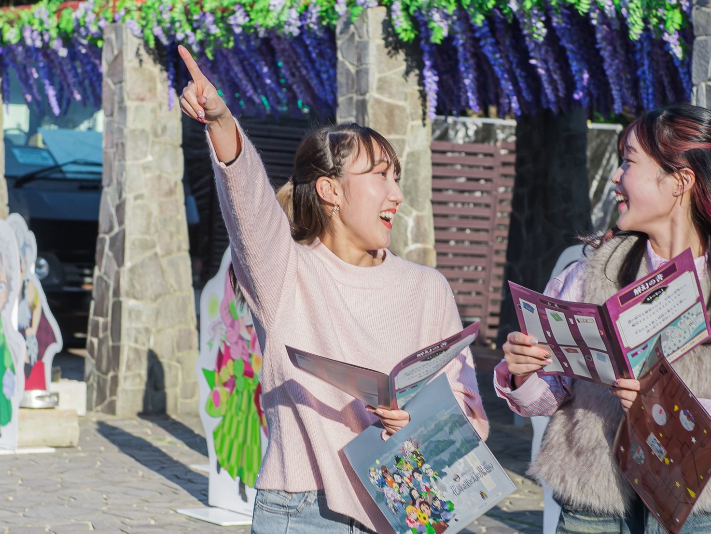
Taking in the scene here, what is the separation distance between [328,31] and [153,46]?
6.99ft

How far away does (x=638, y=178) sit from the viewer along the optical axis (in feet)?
9.83

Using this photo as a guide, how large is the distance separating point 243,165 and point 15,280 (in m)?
6.33

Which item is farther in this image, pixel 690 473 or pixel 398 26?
pixel 398 26

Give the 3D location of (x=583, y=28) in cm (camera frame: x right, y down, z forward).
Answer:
(158, -165, 835)

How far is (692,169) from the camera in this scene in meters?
2.97

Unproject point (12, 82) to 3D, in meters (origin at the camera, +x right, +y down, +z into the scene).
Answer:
(-3.82, -2.05, 13.51)

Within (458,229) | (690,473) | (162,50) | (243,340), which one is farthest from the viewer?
(458,229)

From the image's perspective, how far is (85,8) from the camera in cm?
1131

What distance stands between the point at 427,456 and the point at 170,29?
27.6 feet

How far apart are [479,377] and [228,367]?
674 centimetres

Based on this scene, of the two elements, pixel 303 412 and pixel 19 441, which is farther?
pixel 19 441

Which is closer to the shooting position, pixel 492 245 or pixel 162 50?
pixel 162 50

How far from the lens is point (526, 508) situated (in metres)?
7.81

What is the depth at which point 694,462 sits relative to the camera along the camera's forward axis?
2.73 m

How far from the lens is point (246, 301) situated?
9.86ft

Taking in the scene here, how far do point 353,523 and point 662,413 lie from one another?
776 mm

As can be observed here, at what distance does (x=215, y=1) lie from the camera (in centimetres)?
1004

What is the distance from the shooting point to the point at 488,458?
2.92 metres

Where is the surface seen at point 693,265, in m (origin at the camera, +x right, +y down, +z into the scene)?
(0.76, 0.00, 2.73)

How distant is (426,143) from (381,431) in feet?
22.1

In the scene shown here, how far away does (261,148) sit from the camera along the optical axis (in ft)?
55.5

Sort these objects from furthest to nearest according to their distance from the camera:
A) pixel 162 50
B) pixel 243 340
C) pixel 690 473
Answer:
1. pixel 162 50
2. pixel 243 340
3. pixel 690 473
